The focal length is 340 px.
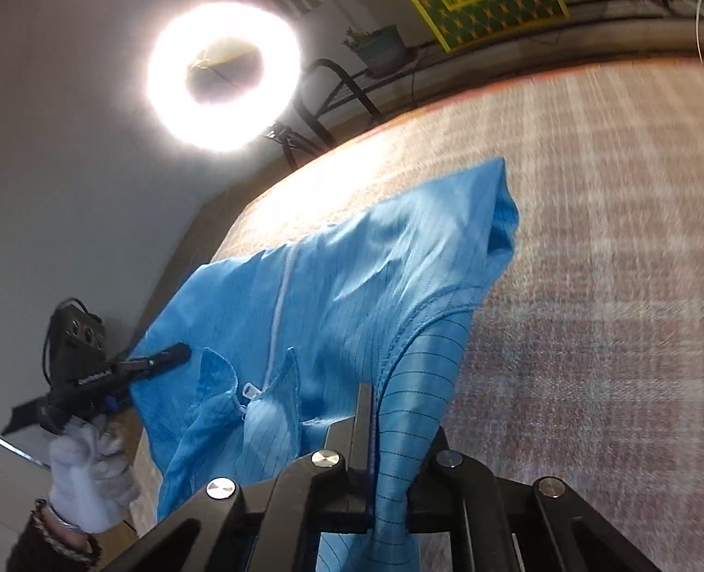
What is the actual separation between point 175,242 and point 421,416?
265.6 cm

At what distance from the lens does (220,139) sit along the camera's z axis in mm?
560

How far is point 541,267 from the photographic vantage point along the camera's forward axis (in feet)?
0.555

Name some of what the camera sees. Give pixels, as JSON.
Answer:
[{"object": "ring light", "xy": [223, 75]}]

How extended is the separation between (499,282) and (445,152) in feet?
0.541

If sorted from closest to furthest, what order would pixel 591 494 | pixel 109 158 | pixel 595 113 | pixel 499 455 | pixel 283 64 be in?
pixel 591 494 → pixel 499 455 → pixel 595 113 → pixel 283 64 → pixel 109 158

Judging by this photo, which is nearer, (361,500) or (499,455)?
(361,500)

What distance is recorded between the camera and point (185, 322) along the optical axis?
27.3 centimetres

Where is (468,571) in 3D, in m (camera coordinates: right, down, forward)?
(0.019, 0.048, 0.039)

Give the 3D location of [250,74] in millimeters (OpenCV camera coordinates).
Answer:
(-200, -404, 532)

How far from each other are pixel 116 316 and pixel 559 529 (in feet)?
8.618

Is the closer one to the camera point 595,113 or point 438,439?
point 438,439

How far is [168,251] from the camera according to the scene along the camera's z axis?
2.286 meters

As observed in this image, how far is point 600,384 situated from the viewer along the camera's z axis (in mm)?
119

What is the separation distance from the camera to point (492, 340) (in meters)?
0.171

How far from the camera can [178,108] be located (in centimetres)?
50.4

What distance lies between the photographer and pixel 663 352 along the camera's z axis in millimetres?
101

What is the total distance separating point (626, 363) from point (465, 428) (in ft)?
0.288
